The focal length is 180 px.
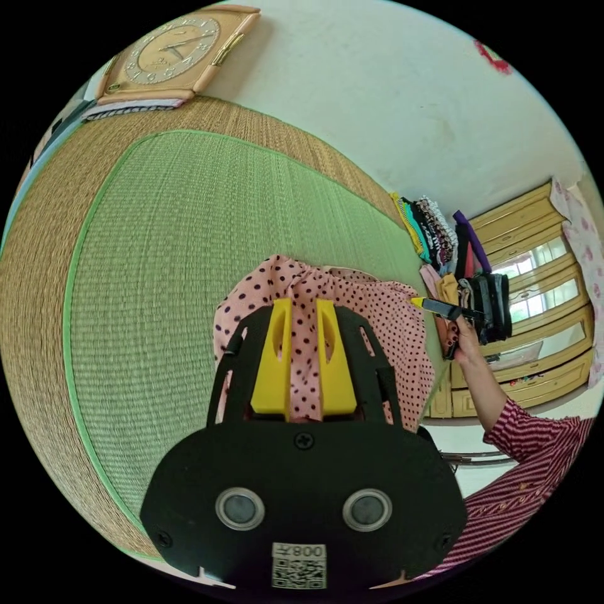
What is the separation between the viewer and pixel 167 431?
14.3cm

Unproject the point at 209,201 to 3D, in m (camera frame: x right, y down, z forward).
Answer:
(-0.166, -0.185, 0.248)

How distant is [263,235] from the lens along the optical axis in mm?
300

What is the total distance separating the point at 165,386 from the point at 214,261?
183 mm

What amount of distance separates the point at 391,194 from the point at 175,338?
1.397 meters

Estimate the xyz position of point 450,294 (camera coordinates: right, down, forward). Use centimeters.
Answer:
(82.1, -7.2, 79.0)

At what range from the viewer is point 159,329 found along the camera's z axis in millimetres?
173

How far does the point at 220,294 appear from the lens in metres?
0.233

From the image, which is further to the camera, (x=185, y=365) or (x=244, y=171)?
(x=244, y=171)

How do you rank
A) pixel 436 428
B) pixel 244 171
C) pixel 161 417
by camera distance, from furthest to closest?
pixel 436 428
pixel 244 171
pixel 161 417

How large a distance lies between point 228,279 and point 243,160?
1.016 feet

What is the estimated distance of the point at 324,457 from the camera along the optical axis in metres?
0.042

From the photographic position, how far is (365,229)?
558 mm

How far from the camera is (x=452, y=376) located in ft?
4.855

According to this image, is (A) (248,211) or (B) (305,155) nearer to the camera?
(A) (248,211)

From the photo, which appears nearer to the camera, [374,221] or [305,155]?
[305,155]

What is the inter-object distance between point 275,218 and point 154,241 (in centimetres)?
22.7

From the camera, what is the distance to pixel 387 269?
0.585 m

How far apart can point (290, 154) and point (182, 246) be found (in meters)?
0.465

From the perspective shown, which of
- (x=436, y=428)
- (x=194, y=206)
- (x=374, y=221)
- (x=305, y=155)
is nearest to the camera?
(x=194, y=206)

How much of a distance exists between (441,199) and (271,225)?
161.1 cm

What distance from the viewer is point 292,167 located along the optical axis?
40.8 cm

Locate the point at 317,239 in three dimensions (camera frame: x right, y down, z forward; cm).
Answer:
(3.0, -15.5, 38.6)
